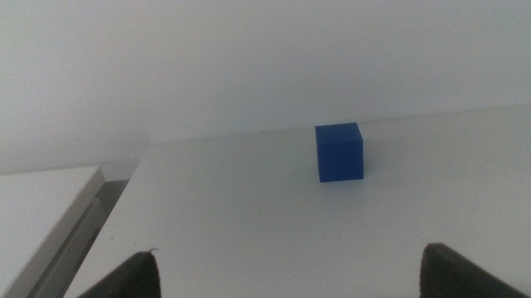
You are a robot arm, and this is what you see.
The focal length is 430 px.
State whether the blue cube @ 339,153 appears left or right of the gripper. right
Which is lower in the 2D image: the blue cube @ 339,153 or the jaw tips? the jaw tips
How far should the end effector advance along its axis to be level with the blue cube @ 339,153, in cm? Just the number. 36.3
